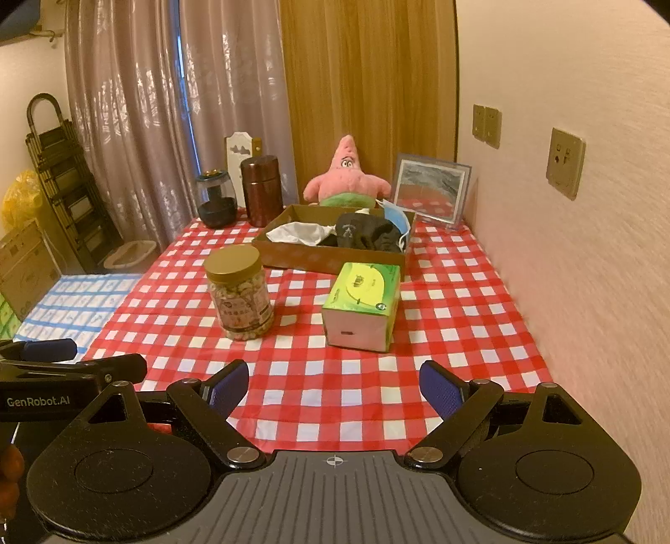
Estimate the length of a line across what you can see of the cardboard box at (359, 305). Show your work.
Actual size ≈ 14.1 cm
Edge pixels: (355, 348), (364, 263)
Apparent size = √((364 − 355)² + (348 − 263)²) = 85 px
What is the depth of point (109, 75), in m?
1.295
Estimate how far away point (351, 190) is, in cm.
80.6
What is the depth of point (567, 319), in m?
0.362
